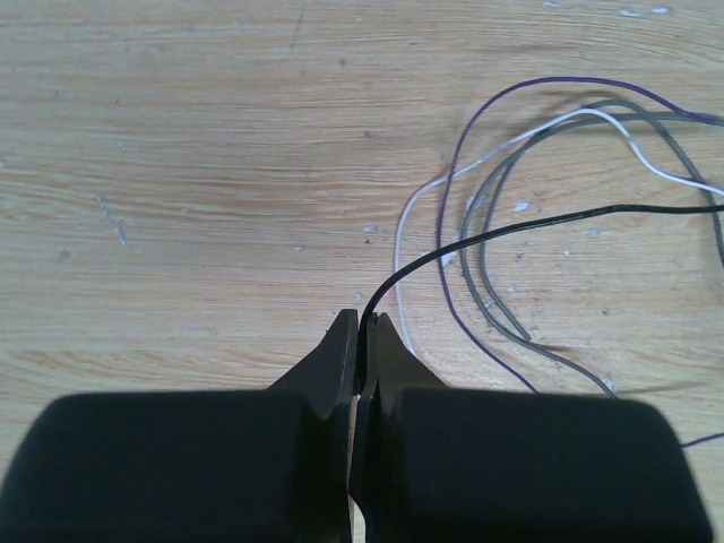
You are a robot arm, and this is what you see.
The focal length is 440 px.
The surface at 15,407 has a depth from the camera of 221mm.
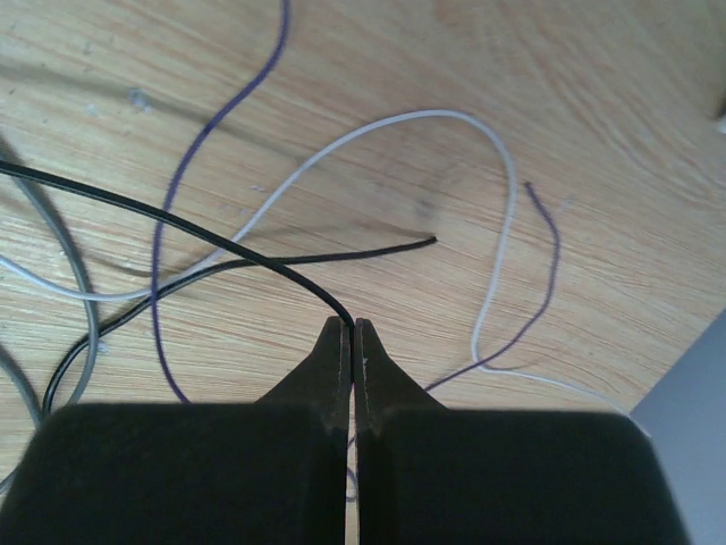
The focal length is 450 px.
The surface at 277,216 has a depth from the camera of 150mm.
